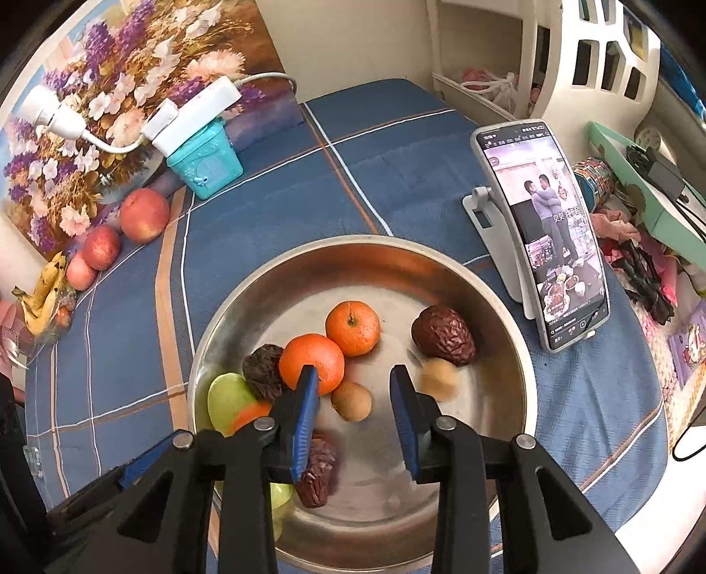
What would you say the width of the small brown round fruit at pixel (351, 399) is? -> About 26 mm.
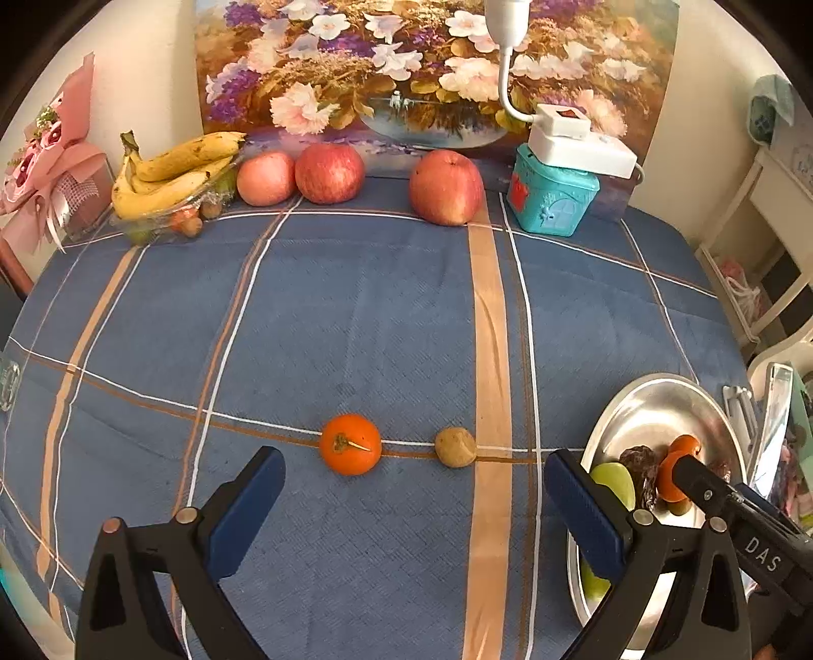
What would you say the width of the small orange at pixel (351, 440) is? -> About 35 mm.
